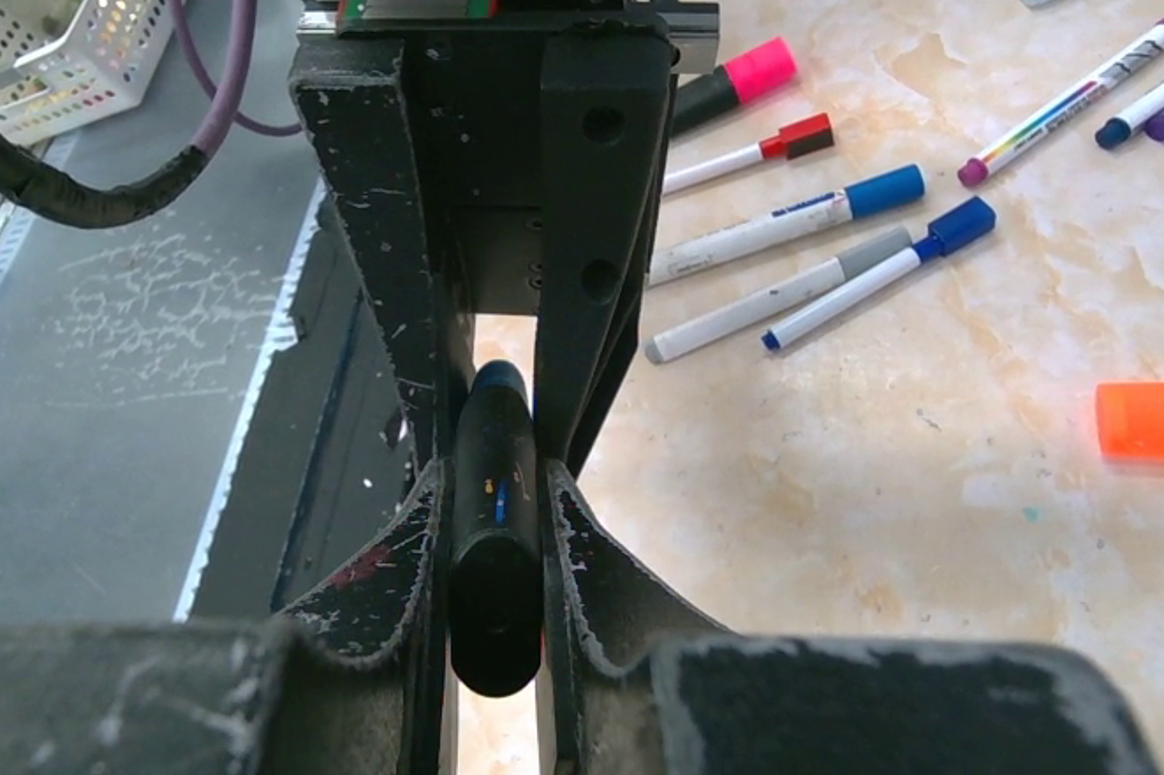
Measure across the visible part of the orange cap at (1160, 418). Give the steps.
Physical size ≈ 2.6 cm
Opposite edges: (1160, 383), (1160, 460)
Size in pixels = 460 - 383 = 77 px
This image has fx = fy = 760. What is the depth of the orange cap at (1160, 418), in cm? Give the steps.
Distance = focal length × physical size / size in pixels = 760 × 2.6 / 77 = 25.7 cm
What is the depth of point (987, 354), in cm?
29.3
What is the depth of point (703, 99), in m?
0.40
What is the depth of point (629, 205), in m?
0.14
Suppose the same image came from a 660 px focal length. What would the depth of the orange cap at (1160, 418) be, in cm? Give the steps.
Distance = focal length × physical size / size in pixels = 660 × 2.6 / 77 = 22.3 cm
